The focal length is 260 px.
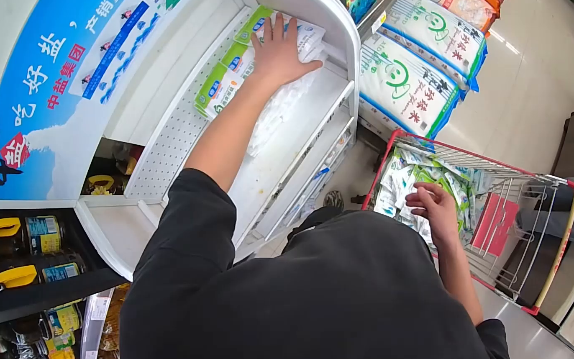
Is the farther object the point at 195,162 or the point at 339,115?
the point at 339,115

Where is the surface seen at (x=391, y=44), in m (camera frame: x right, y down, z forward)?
(0.447, -0.587, 0.942)

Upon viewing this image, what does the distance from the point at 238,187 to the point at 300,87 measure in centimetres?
29.4

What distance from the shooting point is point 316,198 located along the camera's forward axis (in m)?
1.54

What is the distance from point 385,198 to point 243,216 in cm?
58.5

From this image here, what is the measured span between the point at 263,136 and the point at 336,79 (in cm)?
23.4

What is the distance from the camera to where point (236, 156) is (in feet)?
1.37

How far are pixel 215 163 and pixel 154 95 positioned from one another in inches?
9.99

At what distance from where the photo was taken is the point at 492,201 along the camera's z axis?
2.375ft

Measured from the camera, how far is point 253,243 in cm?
89.3

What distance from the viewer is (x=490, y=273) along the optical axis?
2.435 feet

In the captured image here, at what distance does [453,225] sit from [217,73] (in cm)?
60.5

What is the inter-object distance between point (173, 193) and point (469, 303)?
565 mm

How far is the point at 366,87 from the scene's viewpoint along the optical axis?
97.1cm

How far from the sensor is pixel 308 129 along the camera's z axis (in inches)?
24.22

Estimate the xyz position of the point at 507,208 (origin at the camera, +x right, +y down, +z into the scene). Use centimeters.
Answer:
(85.4, 12.2, 72.4)

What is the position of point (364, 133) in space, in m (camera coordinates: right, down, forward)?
(0.454, -0.271, 1.441)

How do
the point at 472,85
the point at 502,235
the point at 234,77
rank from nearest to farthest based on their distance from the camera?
the point at 234,77
the point at 502,235
the point at 472,85

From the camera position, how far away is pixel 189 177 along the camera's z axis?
0.40 meters

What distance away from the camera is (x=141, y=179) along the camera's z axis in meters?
0.58

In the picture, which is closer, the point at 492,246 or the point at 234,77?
the point at 234,77

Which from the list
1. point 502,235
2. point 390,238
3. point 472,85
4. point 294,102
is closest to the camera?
point 390,238
